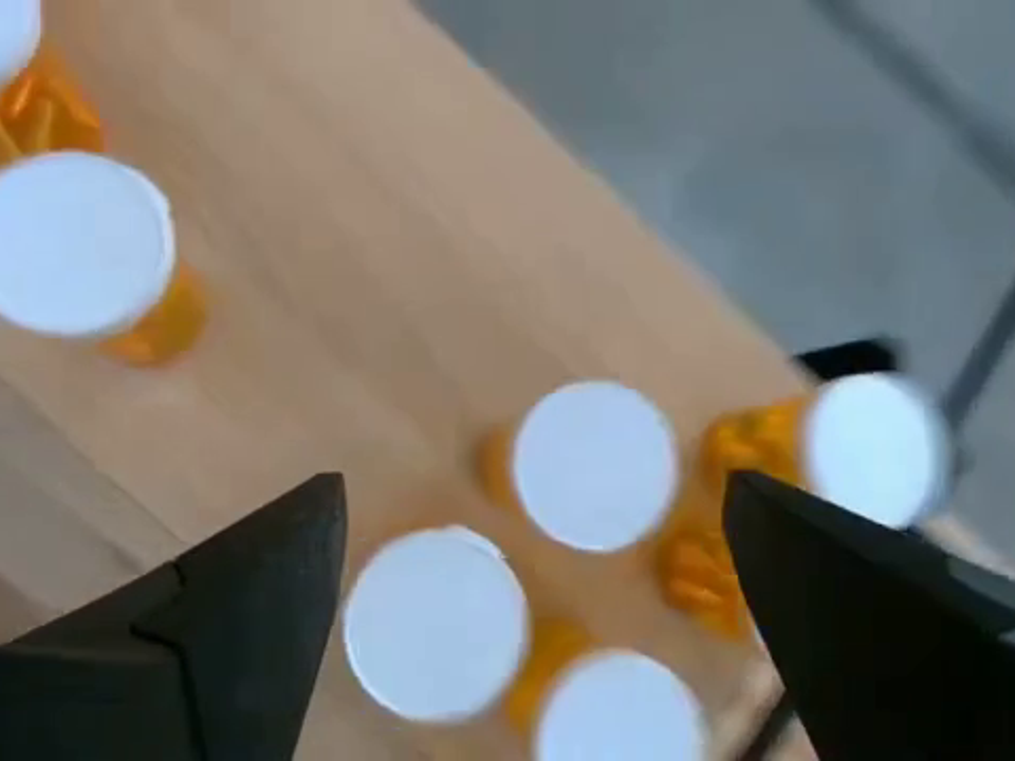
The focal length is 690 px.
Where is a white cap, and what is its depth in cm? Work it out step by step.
Pixel: (436, 609)
Endpoints: (345, 624), (527, 624)
Size in pixels = 527 - 345 = 182 px
Actual size ≈ 4.3 cm
Depth = focal length * actual size / size in pixels = 690 * 4.3 / 182 = 16.3 cm
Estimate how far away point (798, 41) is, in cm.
127.6
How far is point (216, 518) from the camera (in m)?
0.21
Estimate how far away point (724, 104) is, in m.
1.22
